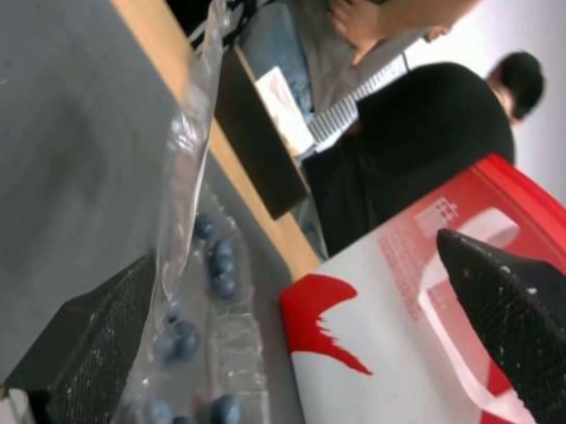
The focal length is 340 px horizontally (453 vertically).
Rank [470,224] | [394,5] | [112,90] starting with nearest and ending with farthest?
[112,90], [470,224], [394,5]

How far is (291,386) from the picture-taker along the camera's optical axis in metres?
0.374

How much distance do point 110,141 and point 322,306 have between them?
0.854 feet

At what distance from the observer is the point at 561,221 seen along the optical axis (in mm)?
302

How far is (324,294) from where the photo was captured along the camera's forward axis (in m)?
0.405

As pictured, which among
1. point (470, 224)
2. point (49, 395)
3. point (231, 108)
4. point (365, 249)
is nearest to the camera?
point (49, 395)

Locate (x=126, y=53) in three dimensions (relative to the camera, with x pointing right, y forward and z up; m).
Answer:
(-0.159, 0.337, 0.120)

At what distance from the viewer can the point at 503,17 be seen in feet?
8.015

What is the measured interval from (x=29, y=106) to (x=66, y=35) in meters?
0.087

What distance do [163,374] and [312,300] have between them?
23.5 cm

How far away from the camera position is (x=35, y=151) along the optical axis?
0.179 meters

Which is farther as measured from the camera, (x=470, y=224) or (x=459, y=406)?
(x=470, y=224)

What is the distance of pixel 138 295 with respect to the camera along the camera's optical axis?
0.344 feet

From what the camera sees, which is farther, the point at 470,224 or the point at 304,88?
the point at 304,88

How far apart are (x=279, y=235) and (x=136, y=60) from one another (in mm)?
336

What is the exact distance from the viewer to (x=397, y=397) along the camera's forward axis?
0.311 metres

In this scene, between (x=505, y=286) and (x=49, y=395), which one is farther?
(x=505, y=286)

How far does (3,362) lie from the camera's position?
122mm

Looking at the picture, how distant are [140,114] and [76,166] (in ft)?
0.388

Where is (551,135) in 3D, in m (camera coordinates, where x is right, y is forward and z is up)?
(2.022, 2.672, 0.431)

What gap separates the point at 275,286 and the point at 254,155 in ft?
0.615

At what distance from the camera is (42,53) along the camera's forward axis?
8.57 inches

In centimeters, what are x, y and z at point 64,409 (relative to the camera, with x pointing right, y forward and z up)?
(-4.5, 6.7, -3.1)
